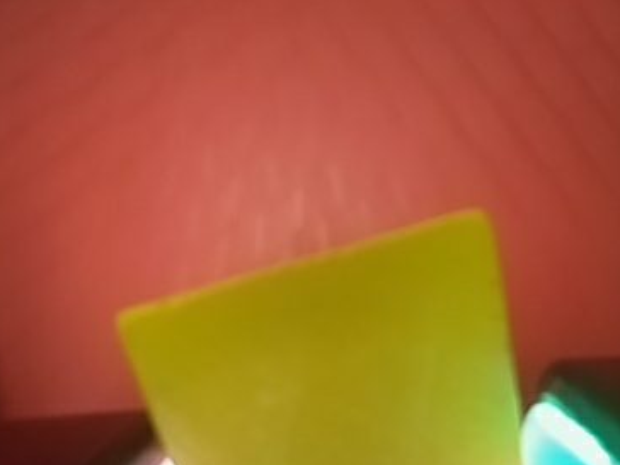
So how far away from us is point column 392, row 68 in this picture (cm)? 11.2 cm
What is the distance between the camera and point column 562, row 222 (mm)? 108 mm
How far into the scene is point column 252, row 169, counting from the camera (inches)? 4.4 in
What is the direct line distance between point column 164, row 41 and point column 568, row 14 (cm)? 8.2 cm
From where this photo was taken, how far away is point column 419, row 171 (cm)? 11.0 cm
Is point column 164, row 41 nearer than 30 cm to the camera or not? yes
